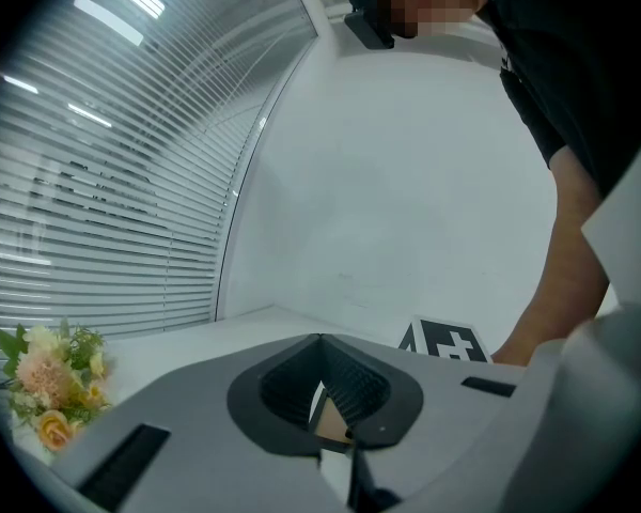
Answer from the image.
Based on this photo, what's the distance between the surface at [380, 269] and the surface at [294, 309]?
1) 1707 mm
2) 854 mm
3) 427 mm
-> 3) 427 mm
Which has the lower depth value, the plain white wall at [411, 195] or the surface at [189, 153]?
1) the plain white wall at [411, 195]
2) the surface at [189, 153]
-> 2) the surface at [189, 153]
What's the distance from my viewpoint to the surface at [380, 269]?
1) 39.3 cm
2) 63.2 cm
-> 2) 63.2 cm
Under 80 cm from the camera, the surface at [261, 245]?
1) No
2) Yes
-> 2) Yes
